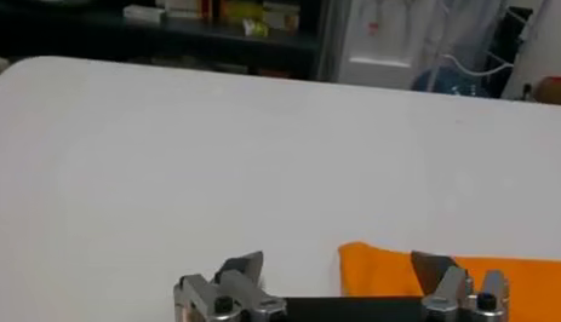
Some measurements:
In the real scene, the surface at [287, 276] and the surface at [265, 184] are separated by 86 millimeters, point to point.
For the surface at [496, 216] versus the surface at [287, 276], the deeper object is the surface at [496, 216].
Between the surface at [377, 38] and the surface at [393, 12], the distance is 102 millimeters.
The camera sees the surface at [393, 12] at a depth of 1367 millimeters.
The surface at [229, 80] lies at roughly 443 millimeters from the camera.
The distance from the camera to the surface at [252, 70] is 1802 millimeters.
